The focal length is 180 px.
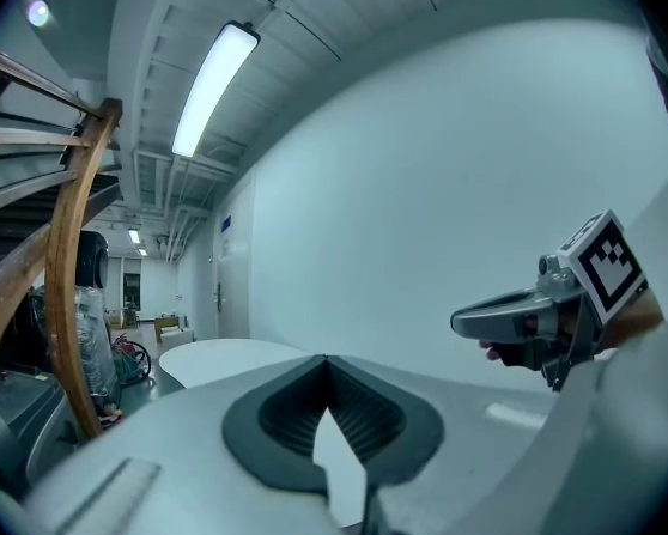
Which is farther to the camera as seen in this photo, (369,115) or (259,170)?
(259,170)

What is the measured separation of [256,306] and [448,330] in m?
1.094

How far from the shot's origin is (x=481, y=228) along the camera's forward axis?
43.0 cm

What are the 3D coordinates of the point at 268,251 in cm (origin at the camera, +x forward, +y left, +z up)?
(108.0, 40.6, 9.7)

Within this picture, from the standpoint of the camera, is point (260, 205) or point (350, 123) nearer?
point (350, 123)

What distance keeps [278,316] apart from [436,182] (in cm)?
97.6

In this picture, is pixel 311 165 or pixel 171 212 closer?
pixel 311 165

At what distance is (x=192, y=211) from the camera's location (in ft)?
6.595

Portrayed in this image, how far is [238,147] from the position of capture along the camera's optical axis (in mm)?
1482

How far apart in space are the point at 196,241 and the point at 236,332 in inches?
88.15

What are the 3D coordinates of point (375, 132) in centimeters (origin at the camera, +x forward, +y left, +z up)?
(64.6, -17.7, 56.5)

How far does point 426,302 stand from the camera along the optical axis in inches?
20.59

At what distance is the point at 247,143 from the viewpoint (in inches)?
57.47

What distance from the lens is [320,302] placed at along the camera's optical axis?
796 mm

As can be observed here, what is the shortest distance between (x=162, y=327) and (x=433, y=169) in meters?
4.874

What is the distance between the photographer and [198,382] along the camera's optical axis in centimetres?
46.5

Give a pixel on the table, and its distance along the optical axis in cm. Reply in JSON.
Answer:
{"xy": [219, 352], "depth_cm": 75.2}

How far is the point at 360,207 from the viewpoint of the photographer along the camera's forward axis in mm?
688
